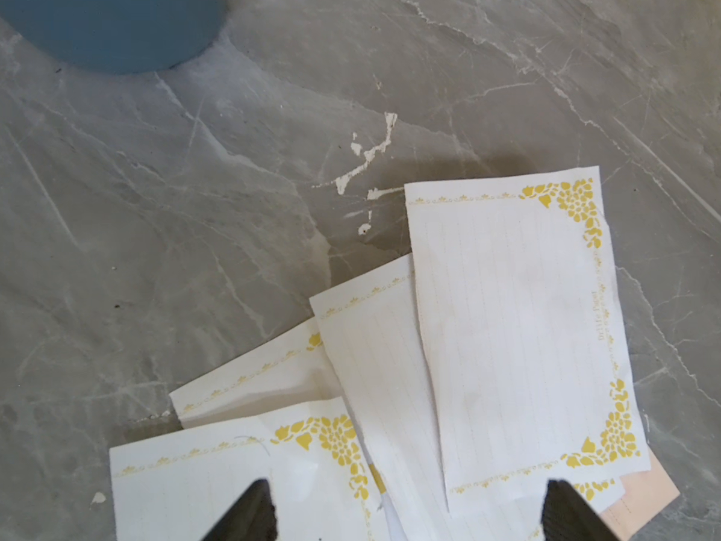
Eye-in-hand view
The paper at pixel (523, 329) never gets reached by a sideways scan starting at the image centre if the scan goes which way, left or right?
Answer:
left
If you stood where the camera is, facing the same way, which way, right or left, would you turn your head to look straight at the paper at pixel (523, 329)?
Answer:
right
